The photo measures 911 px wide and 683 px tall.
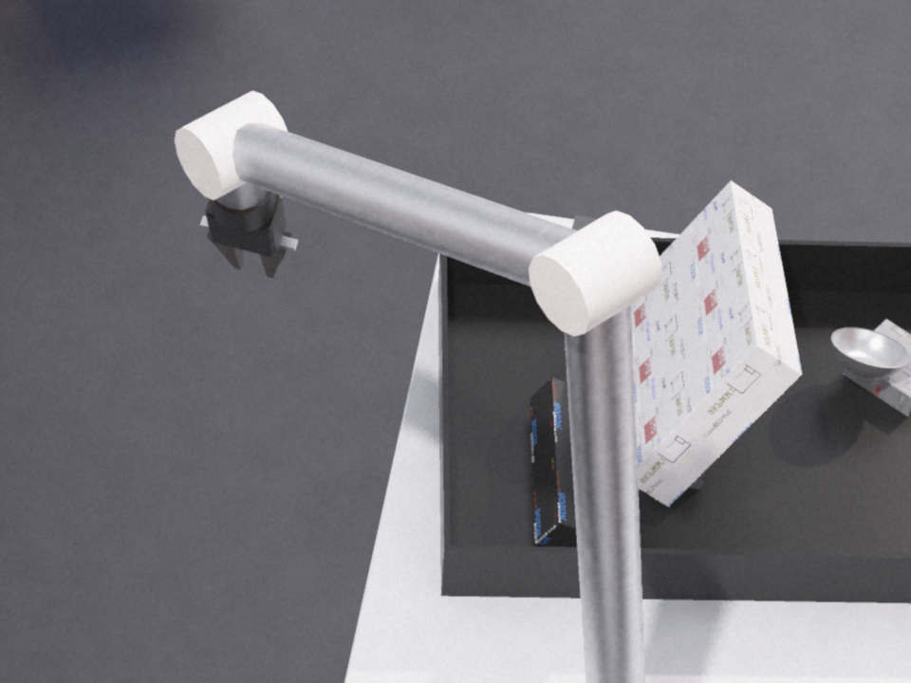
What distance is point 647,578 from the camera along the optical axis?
92.05 inches

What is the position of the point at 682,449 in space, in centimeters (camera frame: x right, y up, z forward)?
(21.0, -9.9, 229.4)

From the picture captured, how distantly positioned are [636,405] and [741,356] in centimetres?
16.8

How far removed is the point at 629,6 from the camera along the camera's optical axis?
159.79 inches

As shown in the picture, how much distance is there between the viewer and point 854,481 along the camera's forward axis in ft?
8.084

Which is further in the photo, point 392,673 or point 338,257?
point 338,257

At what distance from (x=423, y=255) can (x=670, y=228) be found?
37.7 cm

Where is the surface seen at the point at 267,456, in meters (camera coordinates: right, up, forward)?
(-0.260, -0.159, 3.428)

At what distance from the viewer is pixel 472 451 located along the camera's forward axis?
2.468 meters

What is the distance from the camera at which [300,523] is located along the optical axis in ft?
11.015

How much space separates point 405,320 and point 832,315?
109.9 cm

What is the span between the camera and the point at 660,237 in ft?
8.424

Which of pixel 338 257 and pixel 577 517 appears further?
pixel 338 257

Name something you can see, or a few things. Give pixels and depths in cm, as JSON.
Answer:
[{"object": "bowl", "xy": [868, 353], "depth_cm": 252.9}]

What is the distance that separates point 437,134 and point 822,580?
1.644 m

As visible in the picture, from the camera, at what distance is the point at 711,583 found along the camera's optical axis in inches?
92.37

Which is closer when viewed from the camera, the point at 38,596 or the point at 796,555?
the point at 796,555

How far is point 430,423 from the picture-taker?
8.175 ft
